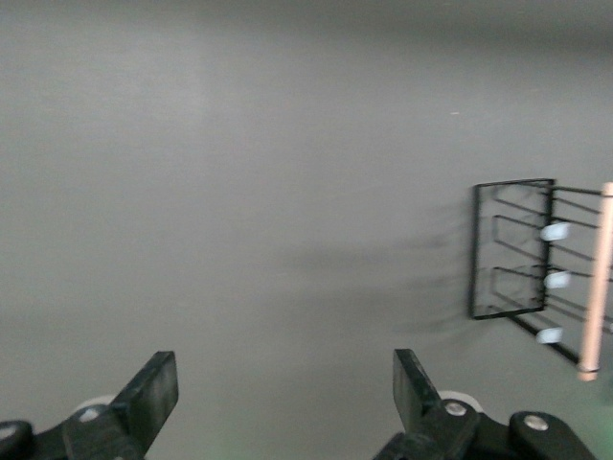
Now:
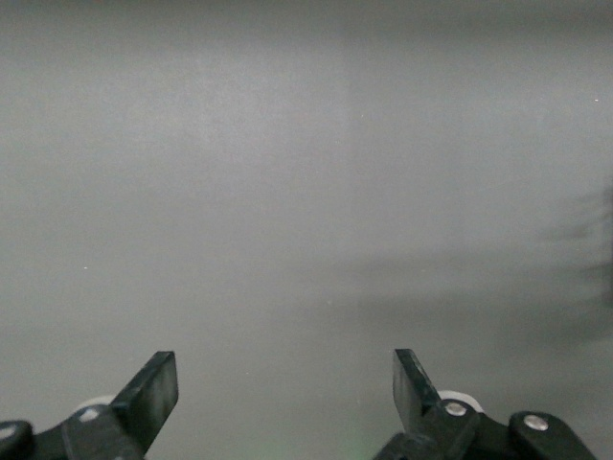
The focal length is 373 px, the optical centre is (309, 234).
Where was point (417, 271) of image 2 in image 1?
[275, 274]
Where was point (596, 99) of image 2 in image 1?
[453, 111]
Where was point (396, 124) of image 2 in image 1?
[254, 119]
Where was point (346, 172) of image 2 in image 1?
[200, 166]
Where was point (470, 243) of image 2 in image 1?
[331, 248]
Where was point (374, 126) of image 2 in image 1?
[230, 119]
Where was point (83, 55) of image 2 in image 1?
out of view
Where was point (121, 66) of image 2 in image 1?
out of view
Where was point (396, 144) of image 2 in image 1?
[254, 140]
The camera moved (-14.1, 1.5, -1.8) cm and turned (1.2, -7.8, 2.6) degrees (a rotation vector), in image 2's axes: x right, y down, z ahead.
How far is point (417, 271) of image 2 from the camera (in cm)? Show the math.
Same point in image 1: (275, 274)
Lens distortion: small
Without the rotation = (275, 274) rotated by (-1.2, 7.8, -2.6) degrees = (328, 282)
Disparity in x = 328 - 417 = -89 px
Pixels from centre = 328 - 309 = 19 px
Depth = (focal length · move right - pixels from centre · move ahead) / disparity = (373 · (-14.1) - 19 · (-1.8)) / (-89) = (-5259.3 - (-34.2)) / (-89) = -5225.1 / (-89) = 58.7 cm
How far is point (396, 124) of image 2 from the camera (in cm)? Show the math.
Same point in image 1: (254, 119)
Lens distortion: small
Without the rotation = (254, 119) rotated by (-1.2, 7.8, -2.6) degrees = (300, 130)
Disparity in x = 300 - 396 = -96 px
Pixels from centre = 300 - 309 = -9 px
Depth = (focal length · move right - pixels from centre · move ahead) / disparity = (373 · (-14.1) - (-9) · (-1.8)) / (-96) = (-5259.3 - 16.2) / (-96) = -5275.5 / (-96) = 55.0 cm
